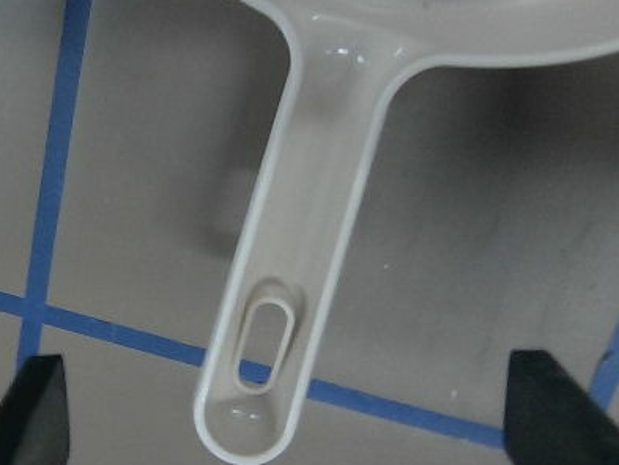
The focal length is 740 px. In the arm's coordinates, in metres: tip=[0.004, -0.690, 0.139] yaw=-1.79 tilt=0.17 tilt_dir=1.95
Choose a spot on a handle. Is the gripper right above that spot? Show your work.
Handle: pixel (344, 81)
Where the gripper would land: (305, 255)
Offset right in the image: about 0.010 m
Offset up in the image: about 0.048 m
Image right, in the arm's axes = (cos(yaw), sin(yaw)) = (cos(-1.79), sin(-1.79)) = (-0.217, -0.976)
Image up, in the arm's axes = (-sin(yaw), cos(yaw)) = (0.976, -0.217)
Move = offset right * image right + offset up * image up = 0.010 * (-0.217, -0.976) + 0.048 * (0.976, -0.217) = (0.045, -0.020) m
New position = tip + move = (0.004, -0.690) + (0.045, -0.020) = (0.049, -0.710) m
Distance to move = sqrt(0.045^2 + (-0.020)^2) = 0.049 m
Lined up (within 0.02 m)? 0.049 >= 0.02, so no
